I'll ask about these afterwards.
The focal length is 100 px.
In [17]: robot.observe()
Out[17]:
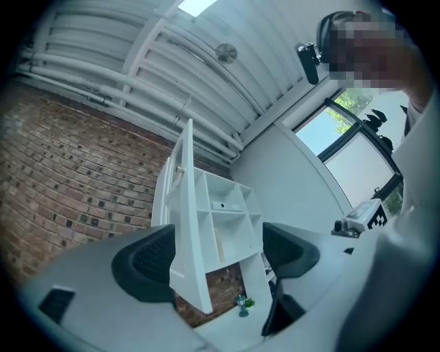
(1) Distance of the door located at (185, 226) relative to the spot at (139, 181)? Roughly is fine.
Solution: 0.80 metres
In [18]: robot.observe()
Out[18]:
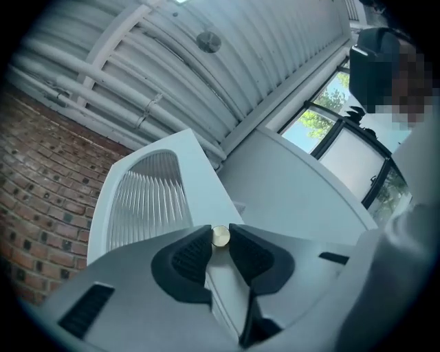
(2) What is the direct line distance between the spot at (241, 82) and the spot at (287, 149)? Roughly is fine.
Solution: 1.11 metres
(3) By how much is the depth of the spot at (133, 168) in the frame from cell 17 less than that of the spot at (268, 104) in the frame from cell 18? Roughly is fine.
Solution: 0.58 metres
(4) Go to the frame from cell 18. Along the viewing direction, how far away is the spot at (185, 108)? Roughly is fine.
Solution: 1.14 metres
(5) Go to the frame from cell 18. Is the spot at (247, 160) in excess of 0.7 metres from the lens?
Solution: yes
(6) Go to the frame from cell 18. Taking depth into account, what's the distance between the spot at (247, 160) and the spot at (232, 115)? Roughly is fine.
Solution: 0.74 metres
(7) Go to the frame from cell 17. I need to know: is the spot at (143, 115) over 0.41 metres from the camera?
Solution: yes
